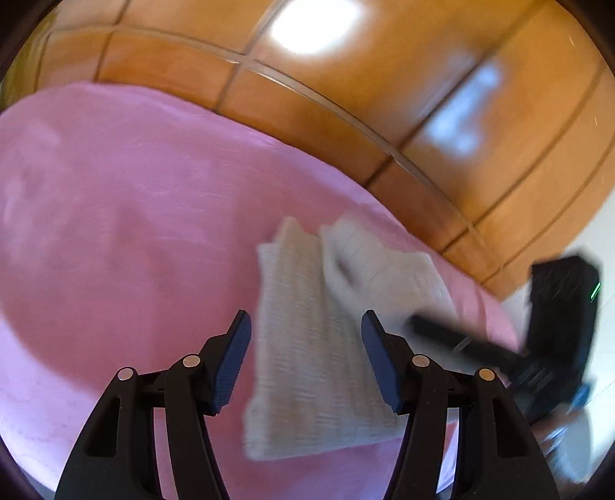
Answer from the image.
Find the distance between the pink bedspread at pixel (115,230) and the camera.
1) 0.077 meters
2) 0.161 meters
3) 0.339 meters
2) 0.161 meters
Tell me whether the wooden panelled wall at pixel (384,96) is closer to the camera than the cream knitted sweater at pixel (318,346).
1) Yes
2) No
2) No
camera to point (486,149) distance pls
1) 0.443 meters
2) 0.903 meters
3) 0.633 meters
1) 0.443 meters
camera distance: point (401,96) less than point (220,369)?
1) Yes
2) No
2) No
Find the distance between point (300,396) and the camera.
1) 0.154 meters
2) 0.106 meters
1) 0.154 meters
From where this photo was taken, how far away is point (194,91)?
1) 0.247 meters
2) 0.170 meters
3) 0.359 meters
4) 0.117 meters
3) 0.359 meters
